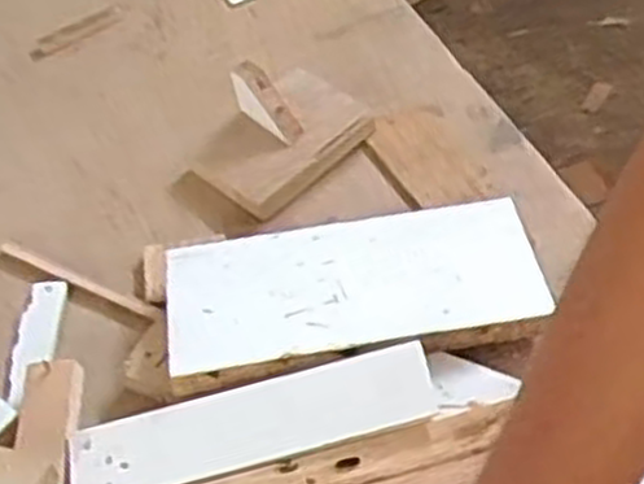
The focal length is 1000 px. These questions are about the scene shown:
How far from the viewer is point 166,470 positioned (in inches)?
21.36

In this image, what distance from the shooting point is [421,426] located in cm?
53.2

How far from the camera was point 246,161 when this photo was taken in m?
0.702

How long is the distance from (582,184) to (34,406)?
124.3 centimetres

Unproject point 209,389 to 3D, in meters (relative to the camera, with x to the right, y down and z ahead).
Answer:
(-0.062, 0.082, 0.559)

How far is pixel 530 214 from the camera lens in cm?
65.6

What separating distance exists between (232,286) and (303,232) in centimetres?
5.9

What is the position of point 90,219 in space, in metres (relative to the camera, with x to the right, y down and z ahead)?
(-0.157, -0.015, 0.698)

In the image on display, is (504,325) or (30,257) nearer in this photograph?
(504,325)

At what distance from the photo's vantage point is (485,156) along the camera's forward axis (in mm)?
698

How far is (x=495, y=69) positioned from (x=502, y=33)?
0.102 m

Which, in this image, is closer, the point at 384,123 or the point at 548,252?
the point at 548,252

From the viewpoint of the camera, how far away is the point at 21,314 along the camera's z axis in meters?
0.651

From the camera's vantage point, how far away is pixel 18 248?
0.682m

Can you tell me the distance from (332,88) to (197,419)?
29.4cm

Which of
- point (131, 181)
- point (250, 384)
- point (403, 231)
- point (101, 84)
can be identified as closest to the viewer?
point (250, 384)

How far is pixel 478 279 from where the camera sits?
23.37 inches

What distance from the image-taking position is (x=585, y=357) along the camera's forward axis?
1.192 ft

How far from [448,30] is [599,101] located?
33.9 cm

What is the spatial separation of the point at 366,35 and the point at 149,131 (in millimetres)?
189

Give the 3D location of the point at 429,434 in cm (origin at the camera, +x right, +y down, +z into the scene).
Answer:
(5.8, 10.3, 53.0)

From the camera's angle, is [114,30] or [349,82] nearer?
[349,82]

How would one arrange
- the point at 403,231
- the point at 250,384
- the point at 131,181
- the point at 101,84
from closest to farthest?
1. the point at 250,384
2. the point at 403,231
3. the point at 131,181
4. the point at 101,84
